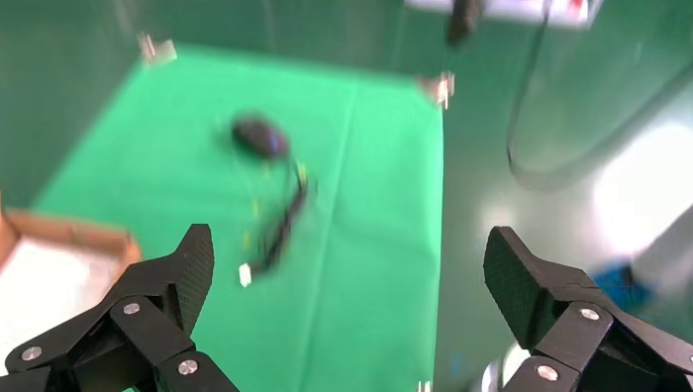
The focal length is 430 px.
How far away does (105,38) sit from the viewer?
0.791 metres

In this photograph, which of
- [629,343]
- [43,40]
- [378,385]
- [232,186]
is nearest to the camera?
[629,343]

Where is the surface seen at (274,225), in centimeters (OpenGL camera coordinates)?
(-9.8, -4.0, -57.6)

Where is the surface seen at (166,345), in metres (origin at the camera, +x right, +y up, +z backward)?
(-0.039, -0.033, -0.090)

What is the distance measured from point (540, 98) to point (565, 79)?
85 mm

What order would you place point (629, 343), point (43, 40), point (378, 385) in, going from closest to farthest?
point (629, 343)
point (378, 385)
point (43, 40)

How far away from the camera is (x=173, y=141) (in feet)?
2.141

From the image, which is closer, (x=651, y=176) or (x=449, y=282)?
(x=449, y=282)

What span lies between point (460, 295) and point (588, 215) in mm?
242

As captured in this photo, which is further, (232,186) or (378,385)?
(232,186)

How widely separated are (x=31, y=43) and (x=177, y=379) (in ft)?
3.066

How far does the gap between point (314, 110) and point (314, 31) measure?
222mm

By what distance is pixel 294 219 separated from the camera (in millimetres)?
584

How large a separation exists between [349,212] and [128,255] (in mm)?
290

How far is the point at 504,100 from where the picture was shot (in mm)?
766

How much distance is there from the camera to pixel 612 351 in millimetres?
104

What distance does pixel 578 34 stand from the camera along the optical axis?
35.60 inches

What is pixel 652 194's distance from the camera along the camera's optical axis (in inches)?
26.03

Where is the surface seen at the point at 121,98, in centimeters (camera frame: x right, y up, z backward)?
(-37.4, 16.2, -69.9)

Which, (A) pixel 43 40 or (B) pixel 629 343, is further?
(A) pixel 43 40

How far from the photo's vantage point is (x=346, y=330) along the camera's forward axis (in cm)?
49.9

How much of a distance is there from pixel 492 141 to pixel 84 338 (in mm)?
686

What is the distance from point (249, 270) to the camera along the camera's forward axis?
1.752 feet
